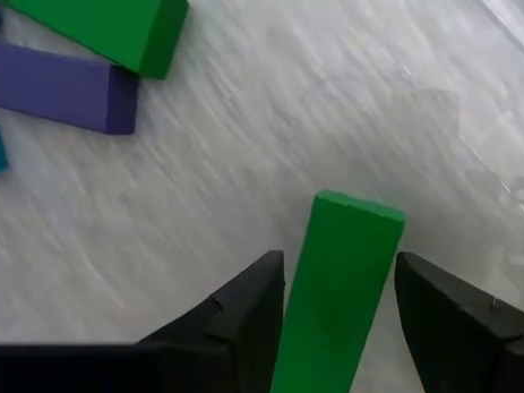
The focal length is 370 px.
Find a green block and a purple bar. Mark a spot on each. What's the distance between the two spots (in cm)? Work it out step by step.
Green block: at (354, 228), depth ≈ 11.5 cm
Purple bar: at (74, 91), depth ≈ 13.5 cm
Offset across the image ≈ 11.2 cm
Depth offset = 13.5 - 11.5 = 2.0 cm
Total distance = √(offset across the image² + depth offset²) = √(11.2² + 2.0²) = 11.4 cm
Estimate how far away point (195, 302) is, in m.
0.155
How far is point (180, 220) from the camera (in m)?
0.150
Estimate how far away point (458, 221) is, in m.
0.123
